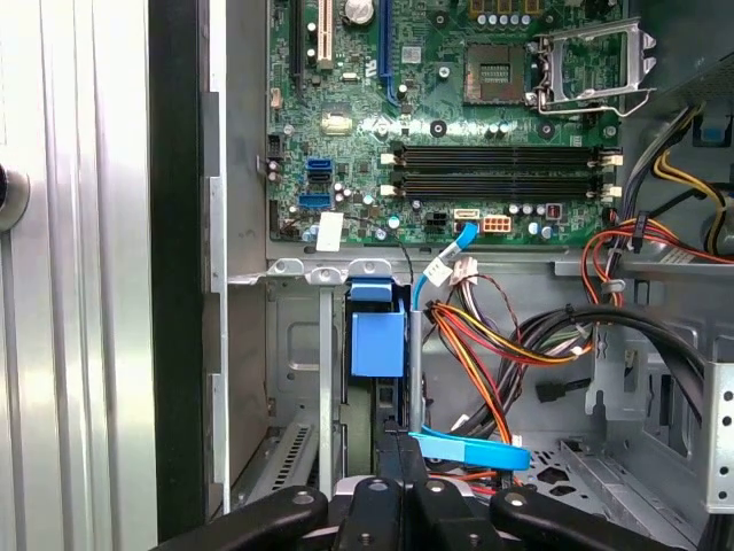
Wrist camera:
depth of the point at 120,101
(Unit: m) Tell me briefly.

The point at 120,101 is at a depth of 0.339 m.

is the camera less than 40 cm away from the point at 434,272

yes

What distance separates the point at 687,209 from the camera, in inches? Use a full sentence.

The camera is separated from the point at 687,209 by 12.7 in.

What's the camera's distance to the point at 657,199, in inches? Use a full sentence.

The point at 657,199 appears at a camera distance of 12.7 in.

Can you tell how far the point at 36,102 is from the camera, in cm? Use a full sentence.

The point at 36,102 lies at roughly 34.0 cm from the camera.

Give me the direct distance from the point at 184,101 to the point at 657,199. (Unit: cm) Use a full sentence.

The direct distance between the point at 184,101 and the point at 657,199 works out to 31.7 cm.

